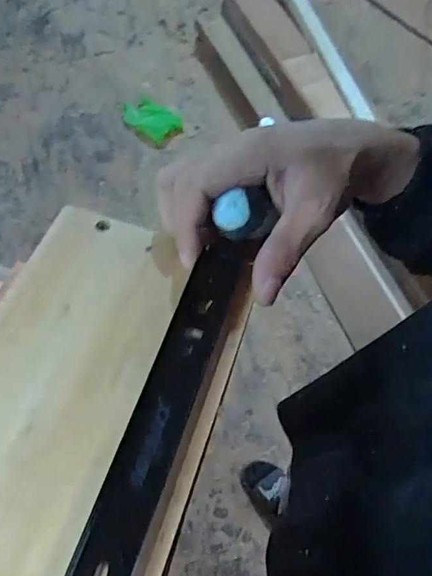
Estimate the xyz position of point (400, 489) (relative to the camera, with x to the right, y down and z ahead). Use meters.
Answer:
(0.118, 0.130, 0.290)

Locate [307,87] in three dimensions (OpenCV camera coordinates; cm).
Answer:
(29.4, -64.6, 156.1)

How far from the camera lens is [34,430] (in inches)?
7.84

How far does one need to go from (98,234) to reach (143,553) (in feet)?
0.530

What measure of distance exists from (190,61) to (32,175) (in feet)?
3.004

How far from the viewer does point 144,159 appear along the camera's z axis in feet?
5.637

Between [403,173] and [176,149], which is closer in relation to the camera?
[403,173]

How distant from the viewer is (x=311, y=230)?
248 millimetres

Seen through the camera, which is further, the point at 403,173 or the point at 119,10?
the point at 119,10

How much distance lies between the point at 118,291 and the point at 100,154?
1552 millimetres

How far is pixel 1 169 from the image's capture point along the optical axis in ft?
5.317

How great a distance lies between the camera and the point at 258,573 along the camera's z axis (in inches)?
40.95

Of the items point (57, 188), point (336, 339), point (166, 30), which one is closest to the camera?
point (336, 339)

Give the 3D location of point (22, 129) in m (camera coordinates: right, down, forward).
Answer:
(-0.660, -0.535, 1.609)

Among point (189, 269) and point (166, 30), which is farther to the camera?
point (166, 30)

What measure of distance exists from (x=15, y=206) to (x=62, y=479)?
4.891 ft

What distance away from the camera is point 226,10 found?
5.515 feet

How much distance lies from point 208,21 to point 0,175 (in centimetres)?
109.9

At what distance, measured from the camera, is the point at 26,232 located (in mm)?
1472

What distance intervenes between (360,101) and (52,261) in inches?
65.77

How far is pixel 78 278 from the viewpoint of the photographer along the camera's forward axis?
0.242m

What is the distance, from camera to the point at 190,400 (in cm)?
21.1

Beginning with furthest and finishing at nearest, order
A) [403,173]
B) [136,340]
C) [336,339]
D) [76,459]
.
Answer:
[336,339], [403,173], [136,340], [76,459]
